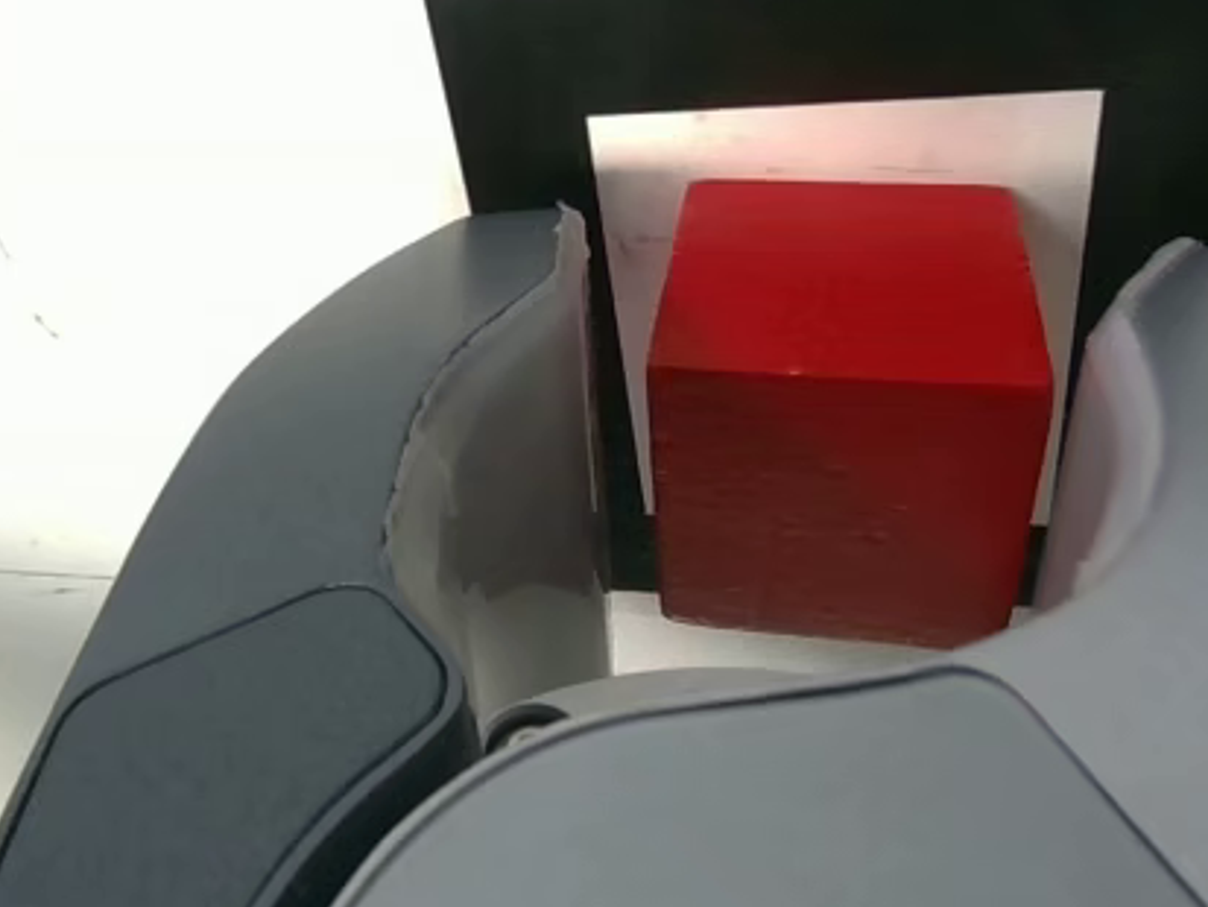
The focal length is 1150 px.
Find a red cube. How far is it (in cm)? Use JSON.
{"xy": [849, 381], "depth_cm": 11.4}
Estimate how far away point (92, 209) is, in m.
0.169
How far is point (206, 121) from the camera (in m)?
0.157
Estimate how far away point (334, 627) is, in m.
0.073
